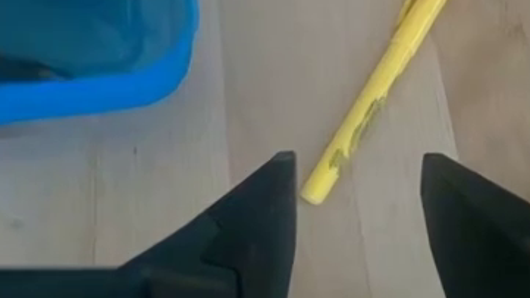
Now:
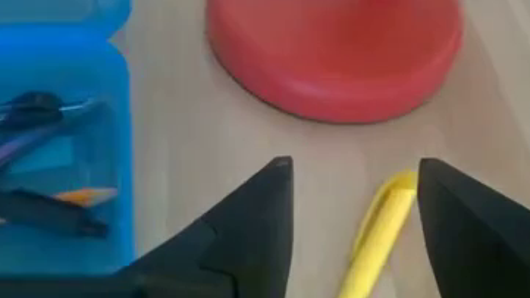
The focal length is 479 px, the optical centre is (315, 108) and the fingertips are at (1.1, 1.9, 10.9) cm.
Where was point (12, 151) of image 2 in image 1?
out of view
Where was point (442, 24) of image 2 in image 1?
out of view
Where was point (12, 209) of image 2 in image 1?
out of view
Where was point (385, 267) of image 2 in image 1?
[430, 32]
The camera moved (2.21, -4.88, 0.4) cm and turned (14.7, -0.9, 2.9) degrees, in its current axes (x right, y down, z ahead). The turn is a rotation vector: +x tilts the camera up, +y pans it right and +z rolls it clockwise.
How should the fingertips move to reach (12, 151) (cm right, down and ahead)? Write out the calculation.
In image 1: out of view, so can't triangulate
Depth by eye ≈ 20.0 cm
Right of the camera = (x - centre x) · depth / focal length = (12 - 315) · 20.0 / 479 = -12.7 cm
Down from the camera = (y - centre y) · depth / focal length = (151 - 108) · 20.0 / 479 = 1.8 cm
Offset = (right, down, depth) - fingertips = (-12.7, 1.8, 20.0) - (1.1, 1.9, 10.9) = (-13.8, -0.1, 9.1) cm
Would closing now pinch that exact spot? no
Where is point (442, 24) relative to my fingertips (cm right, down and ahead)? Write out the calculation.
In image 1: out of view, so can't triangulate
Depth by eye ≈ 25.8 cm
Right of the camera = (x - centre x) · depth / focal length = (442 - 315) · 25.8 / 479 = 6.8 cm
Down from the camera = (y - centre y) · depth / focal length = (24 - 108) · 25.8 / 479 = -4.5 cm
Offset = (right, down, depth) - fingertips = (6.8, -4.5, 25.8) - (1.1, 1.9, 10.9) = (5.7, -6.4, 14.9) cm
Would closing now pinch that exact spot? no
